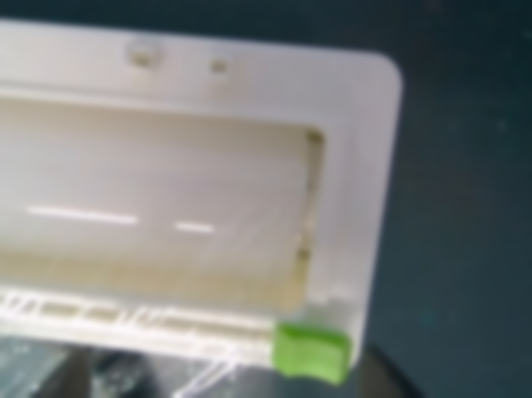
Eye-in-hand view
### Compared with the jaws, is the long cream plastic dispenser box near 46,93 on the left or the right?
left

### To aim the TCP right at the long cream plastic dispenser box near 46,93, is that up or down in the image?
up

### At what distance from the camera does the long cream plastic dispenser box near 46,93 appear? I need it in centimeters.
10.7 cm

